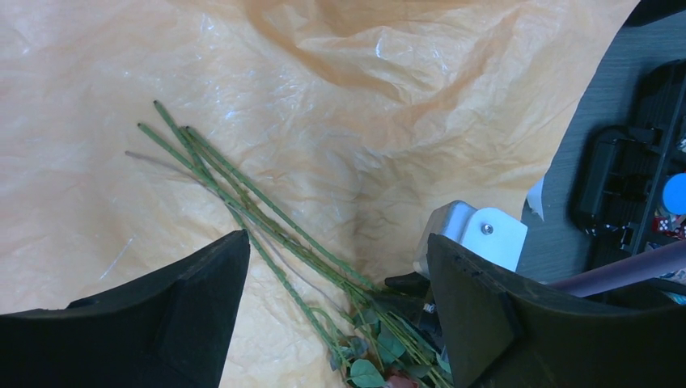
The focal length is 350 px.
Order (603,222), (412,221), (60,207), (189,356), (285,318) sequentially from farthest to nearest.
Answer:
(603,222)
(412,221)
(285,318)
(60,207)
(189,356)

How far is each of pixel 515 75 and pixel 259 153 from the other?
23.9 cm

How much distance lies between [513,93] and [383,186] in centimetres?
14.5

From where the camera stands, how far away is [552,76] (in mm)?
319

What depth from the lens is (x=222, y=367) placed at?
11.5 cm

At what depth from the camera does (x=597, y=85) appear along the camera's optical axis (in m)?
0.43

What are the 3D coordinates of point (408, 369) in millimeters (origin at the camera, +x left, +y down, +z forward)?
(-66, 175, 347)

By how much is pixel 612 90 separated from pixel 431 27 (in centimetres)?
31.4

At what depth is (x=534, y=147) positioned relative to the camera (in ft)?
1.17

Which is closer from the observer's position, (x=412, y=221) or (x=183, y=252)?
(x=183, y=252)

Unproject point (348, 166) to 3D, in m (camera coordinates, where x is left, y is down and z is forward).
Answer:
(-0.005, -0.027, 0.325)

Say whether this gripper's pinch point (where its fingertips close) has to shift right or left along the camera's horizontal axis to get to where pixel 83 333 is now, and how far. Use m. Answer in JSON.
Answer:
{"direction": "left", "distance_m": 0.037}

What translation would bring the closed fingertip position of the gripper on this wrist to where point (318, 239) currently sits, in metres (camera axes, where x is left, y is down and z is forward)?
(0.021, 0.025, 0.191)

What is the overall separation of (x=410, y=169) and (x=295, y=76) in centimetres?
13.8

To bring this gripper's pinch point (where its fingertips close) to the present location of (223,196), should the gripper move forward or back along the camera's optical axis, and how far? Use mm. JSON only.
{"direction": "forward", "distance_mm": 160}

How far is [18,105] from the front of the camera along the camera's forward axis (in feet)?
0.85

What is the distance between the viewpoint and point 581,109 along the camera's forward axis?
16.92 inches

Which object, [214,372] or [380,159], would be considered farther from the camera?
[380,159]

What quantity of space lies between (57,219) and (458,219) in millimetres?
302

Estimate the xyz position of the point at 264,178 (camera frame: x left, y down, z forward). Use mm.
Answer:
(71, -15, 319)

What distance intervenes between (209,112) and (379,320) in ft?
0.83

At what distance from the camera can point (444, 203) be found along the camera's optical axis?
0.38 metres

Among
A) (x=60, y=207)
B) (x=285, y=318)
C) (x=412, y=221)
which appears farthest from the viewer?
(x=412, y=221)

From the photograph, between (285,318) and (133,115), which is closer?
(133,115)

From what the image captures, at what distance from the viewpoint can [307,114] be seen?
32.2 cm

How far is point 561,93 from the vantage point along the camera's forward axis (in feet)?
1.09

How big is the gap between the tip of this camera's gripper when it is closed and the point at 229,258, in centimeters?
4.6
